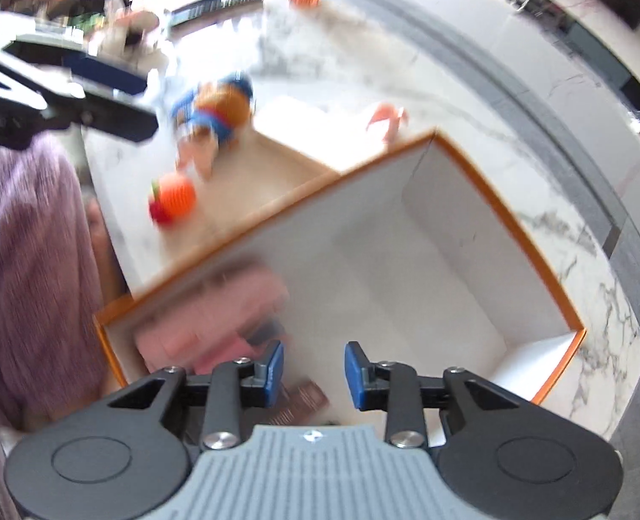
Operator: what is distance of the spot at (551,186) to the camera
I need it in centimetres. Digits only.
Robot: 40.5
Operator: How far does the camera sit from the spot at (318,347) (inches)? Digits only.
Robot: 11.4
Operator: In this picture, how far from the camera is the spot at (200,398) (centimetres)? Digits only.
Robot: 8.3
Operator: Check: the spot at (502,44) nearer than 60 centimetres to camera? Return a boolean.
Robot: false
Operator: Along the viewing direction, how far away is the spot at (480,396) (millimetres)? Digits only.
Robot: 74
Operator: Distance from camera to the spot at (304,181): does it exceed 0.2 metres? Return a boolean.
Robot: true
